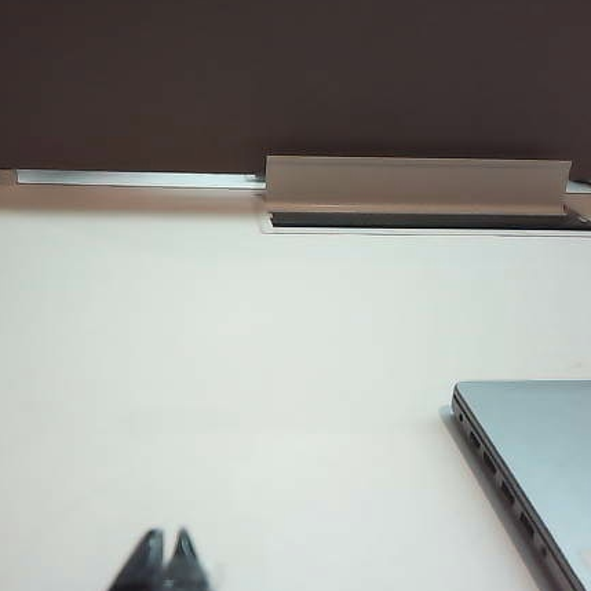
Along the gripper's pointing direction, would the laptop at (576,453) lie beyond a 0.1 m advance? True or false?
True
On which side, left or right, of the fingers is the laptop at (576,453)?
Right
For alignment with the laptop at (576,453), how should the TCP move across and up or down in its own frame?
Right by 0.190 m, down by 0.151 m
